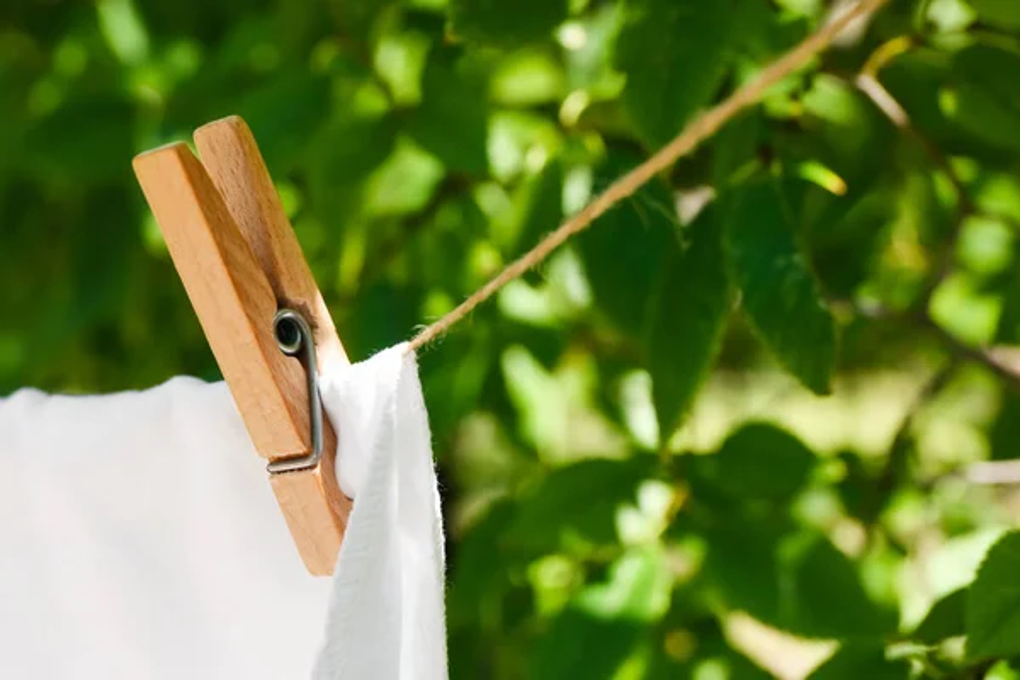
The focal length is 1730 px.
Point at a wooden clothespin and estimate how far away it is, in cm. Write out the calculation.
Position in the image: (247, 322)
Endpoints: (196, 131), (332, 570)
Size in pixels = √((332 - 196)² + (570 - 131)²) = 460 px
True size ≈ 7.3 cm
Distance from the camera = focal length · true size / size in pixels = 1730 · 7.3 / 460 = 27.5 cm
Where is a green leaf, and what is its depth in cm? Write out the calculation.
Position in the image: (687, 322)
Endpoints: (663, 444), (711, 211)
Size in pixels = √((711 - 663)² + (444 - 211)²) = 238 px
True size ≈ 5.0 cm
Distance from the camera = focal length · true size / size in pixels = 1730 · 5.0 / 238 = 36.3 cm
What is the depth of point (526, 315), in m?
0.457
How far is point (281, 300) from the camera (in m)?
0.279
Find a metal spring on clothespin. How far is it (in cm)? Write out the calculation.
Position in the image: (291, 347)
Endpoints: (293, 310), (306, 468)
Size in pixels = √((306 - 293)² + (468 - 310)²) = 159 px
True size ≈ 2.5 cm
Distance from the camera = focal length · true size / size in pixels = 1730 · 2.5 / 159 = 27.2 cm
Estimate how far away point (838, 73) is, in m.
0.414
